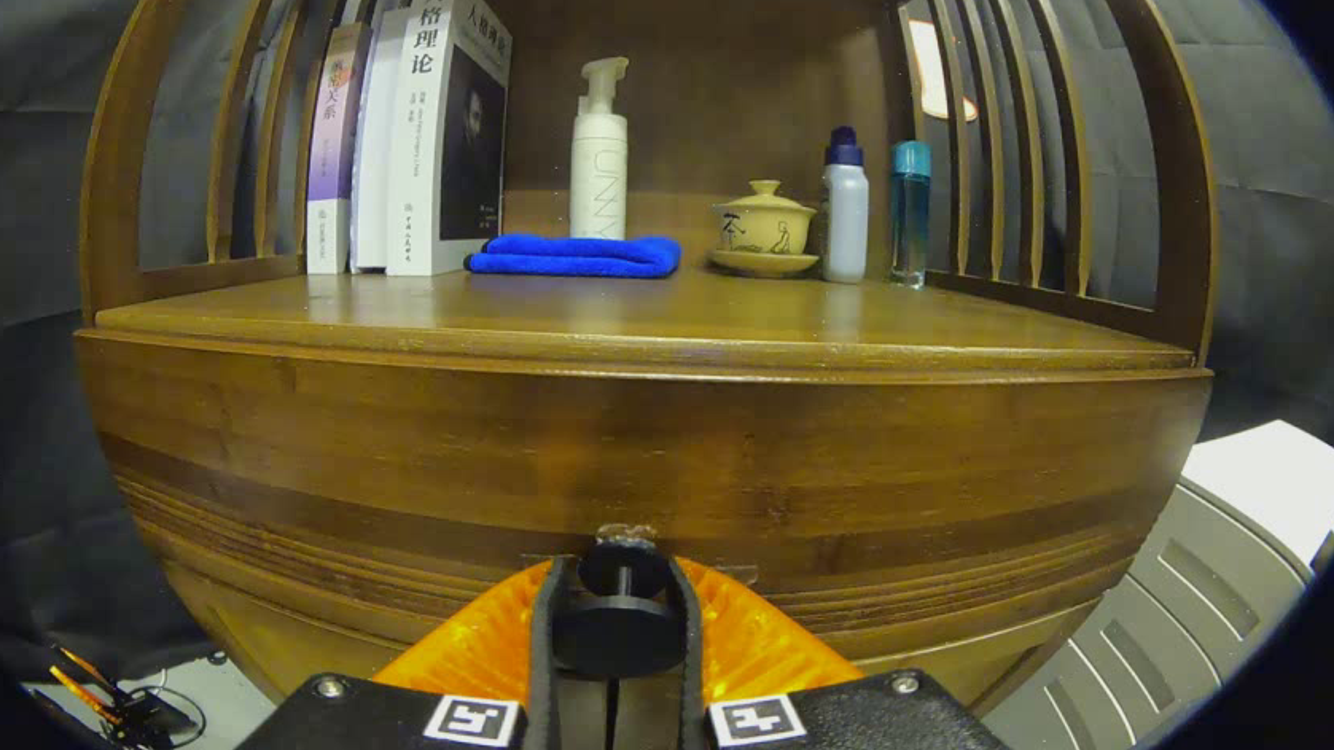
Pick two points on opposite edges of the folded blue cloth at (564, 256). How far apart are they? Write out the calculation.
Actual size ≈ 14.1 cm
Edge pixels: (475, 254), (679, 259)
Apparent size = sqrt((679 - 475)^2 + (259 - 254)^2) = 204 px
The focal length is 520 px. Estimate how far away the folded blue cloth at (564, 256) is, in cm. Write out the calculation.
Distance = focal length * actual size / apparent size = 520 * 14.1 / 204 = 35.9 cm
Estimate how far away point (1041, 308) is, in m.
0.258
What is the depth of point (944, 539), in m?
0.144
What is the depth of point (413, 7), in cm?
27.5
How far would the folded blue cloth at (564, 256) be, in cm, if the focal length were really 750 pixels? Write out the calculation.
Distance = focal length * actual size / apparent size = 750 * 14.1 / 204 = 51.8 cm
